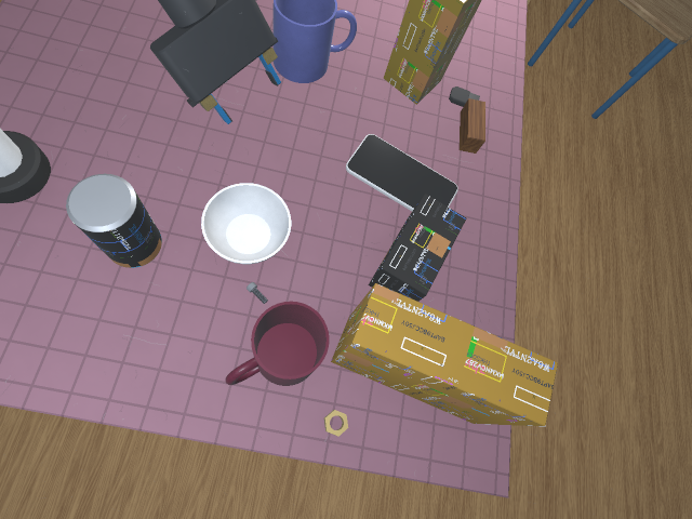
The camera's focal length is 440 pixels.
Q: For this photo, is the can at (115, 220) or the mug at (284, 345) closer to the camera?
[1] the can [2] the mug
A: [1] the can
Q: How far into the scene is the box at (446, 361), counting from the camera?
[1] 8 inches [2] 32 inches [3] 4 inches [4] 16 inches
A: [4] 16 inches
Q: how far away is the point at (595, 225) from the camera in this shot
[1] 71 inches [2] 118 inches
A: [1] 71 inches
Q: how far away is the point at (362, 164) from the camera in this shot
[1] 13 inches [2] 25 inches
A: [2] 25 inches
